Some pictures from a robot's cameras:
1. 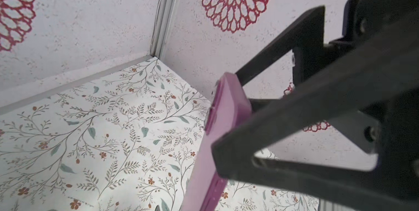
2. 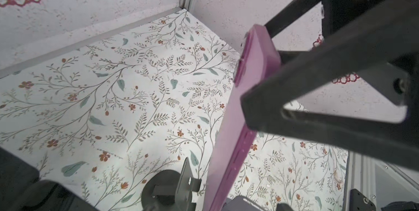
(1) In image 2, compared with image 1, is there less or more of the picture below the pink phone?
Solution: More
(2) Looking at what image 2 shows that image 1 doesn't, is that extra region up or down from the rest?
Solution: Down
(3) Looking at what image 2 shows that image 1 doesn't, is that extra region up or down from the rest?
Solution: Down
